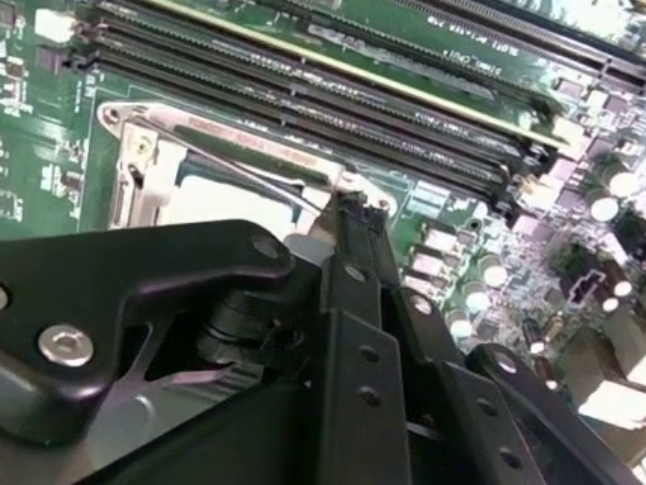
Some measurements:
Q: Looking at this photo, what's the depth of pixel 80,282?
A: 3.3 inches
Q: What's the distance to pixel 20,327 from the camera position?
A: 2.8 inches
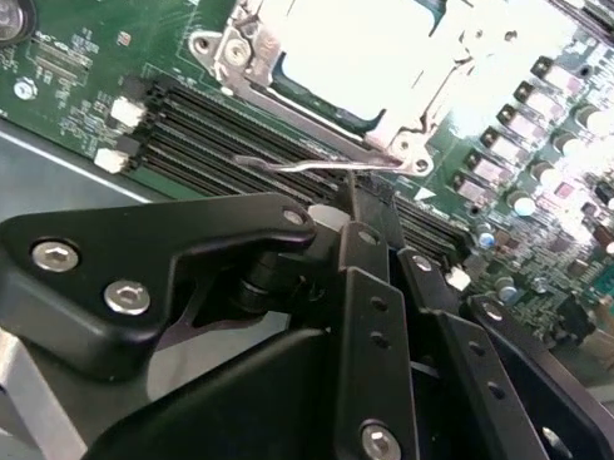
Q: Looking at this photo, what's the depth of pixel 293,266?
A: 4.3 inches
Q: What's the distance to pixel 0,1 from the camera position?
A: 6.6 inches
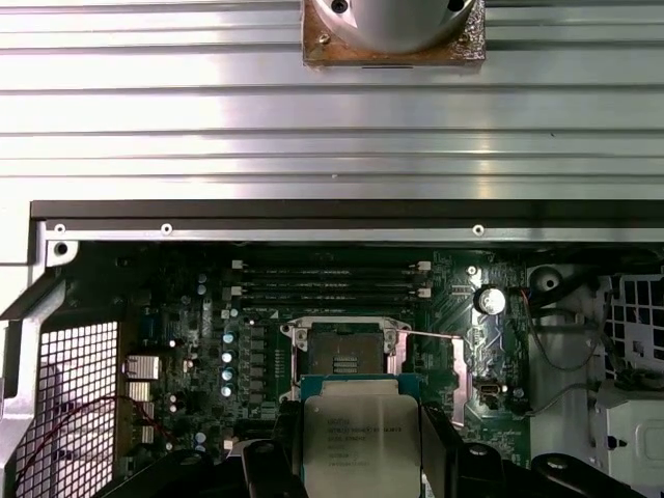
Q: Looking at this photo, what's the depth of pixel 237,289?
A: 12.3 inches
Q: What's the distance to pixel 626,193 from the camera position?
A: 13.6 inches
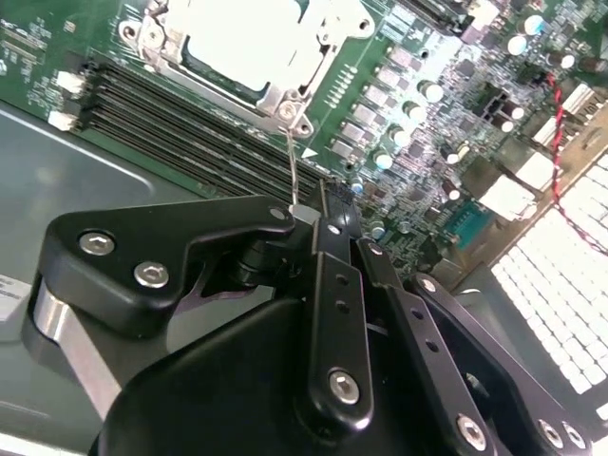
Q: Looking at this photo, what's the depth of pixel 248,117?
A: 7.6 inches
Q: What's the distance to pixel 603,295 from the camera position?
A: 5.5 inches
